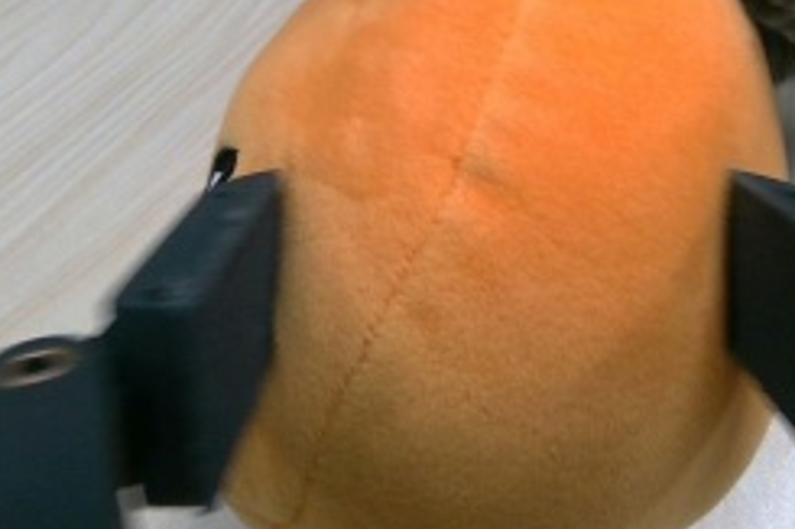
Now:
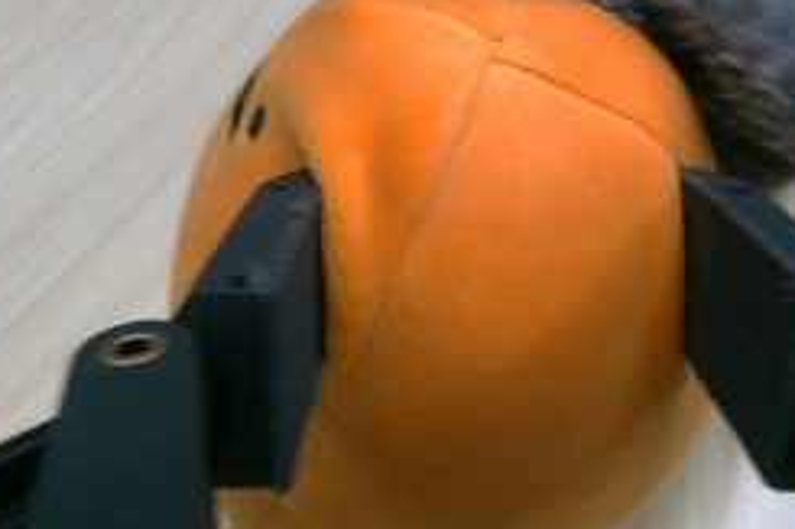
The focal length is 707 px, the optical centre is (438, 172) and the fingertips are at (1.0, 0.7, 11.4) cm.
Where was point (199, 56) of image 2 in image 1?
[187, 11]
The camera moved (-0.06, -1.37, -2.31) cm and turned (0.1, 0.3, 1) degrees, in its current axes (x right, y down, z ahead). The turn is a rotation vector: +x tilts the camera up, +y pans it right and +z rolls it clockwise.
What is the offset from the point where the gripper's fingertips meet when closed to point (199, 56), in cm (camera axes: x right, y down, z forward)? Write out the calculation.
Same point in image 1: (187, 11)
Lens distortion: small
Without the rotation = (187, 11) rotated by (-0.1, -0.3, -1) degrees = (180, 16)
Parallax in y = 16 - 56 = -40 px
Pixels from centre = 16 - 172 = -156 px
Depth = (focal length × move down - pixels from centre × move ahead) / parallax = (707 × (-1.37) - (-156) × (-2.31)) / (-40) = (-968.59 - 360.36) / (-40) = -1328.95 / (-40) = 33.2 cm
Right of the camera = (x - centre x) × depth / focal length = (199 - 438) × 33.2 / 707 = -11.2 cm
Down from the camera = (y - centre y) × depth / focal length = (56 - 172) × 33.2 / 707 = -5.4 cm
From the fingertips = (right, down, depth) - fingertips = (-11.2, -5.4, 33.2) - (1.0, 0.7, 11.4) = (-12.2, -6.1, 21.8) cm
Is that point where the fingertips would close? no
